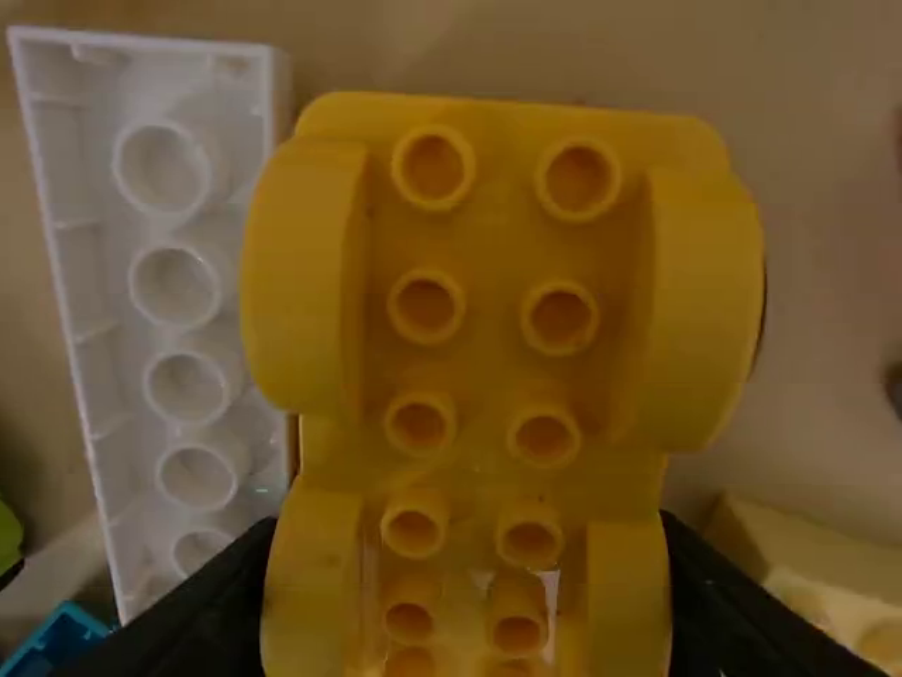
<question>Work out where to send the fingers, relative to themselves, to reach the long white brick at <176, 289>. Round it.</question>
<answer>Move the gripper 0.04 m left, 0.04 m up and 0.01 m forward.</answer>
<question>Would you need to slide right to line up with the light yellow block at <832, 584>? Write 1 for yes and 0 for no.</question>
<answer>1</answer>
